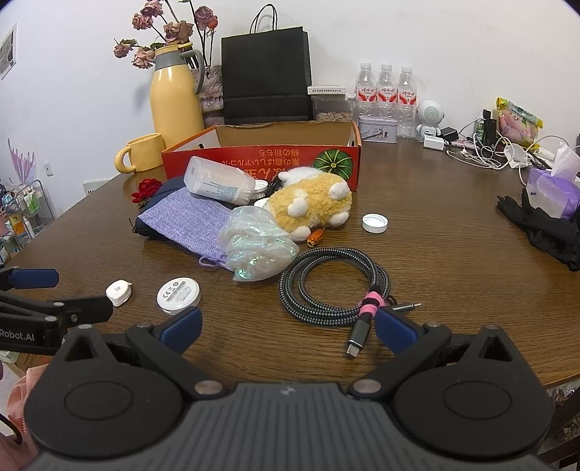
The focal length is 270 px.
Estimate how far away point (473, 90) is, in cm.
60.9
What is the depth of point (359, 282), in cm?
23.7
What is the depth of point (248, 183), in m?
0.349
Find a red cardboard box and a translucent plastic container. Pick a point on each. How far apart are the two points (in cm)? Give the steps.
Red cardboard box: at (264, 151), depth ≈ 38.1 cm
Translucent plastic container: at (210, 179), depth ≈ 32.2 cm
Offset in the image plane ≈ 8.3 cm
Depth offset = 38.1 − 32.2 = 5.9 cm
Total distance = √(offset in the image plane² + depth offset²) = √(8.3² + 5.9²) = 10.2 cm
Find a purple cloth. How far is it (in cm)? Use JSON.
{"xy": [190, 220], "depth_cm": 29.8}
